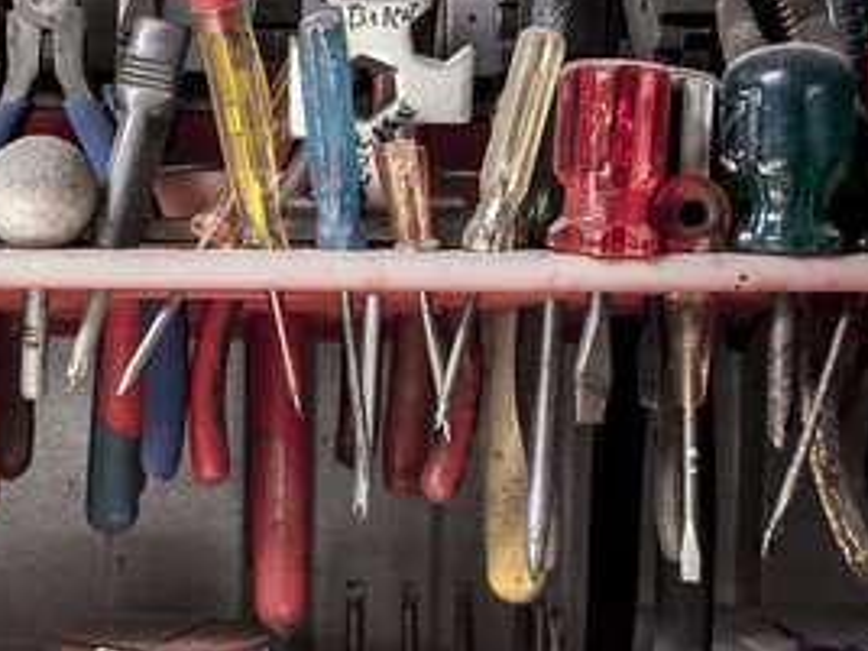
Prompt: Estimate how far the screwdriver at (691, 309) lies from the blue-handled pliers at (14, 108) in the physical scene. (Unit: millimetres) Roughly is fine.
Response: 193 mm

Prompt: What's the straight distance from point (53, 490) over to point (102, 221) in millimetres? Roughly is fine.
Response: 181 mm

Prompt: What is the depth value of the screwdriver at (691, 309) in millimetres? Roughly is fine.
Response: 550 mm

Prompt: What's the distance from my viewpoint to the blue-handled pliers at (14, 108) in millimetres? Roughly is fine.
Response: 567 mm

